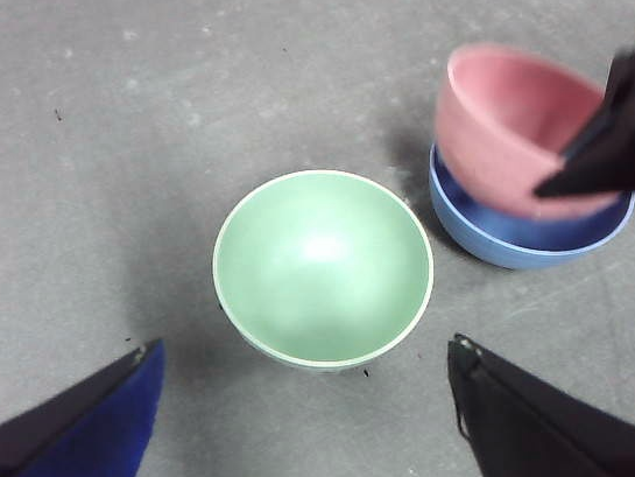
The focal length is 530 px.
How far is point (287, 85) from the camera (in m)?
0.541
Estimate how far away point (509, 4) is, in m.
0.603
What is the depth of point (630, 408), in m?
0.382
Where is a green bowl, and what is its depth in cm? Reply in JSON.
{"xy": [323, 257], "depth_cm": 43.2}
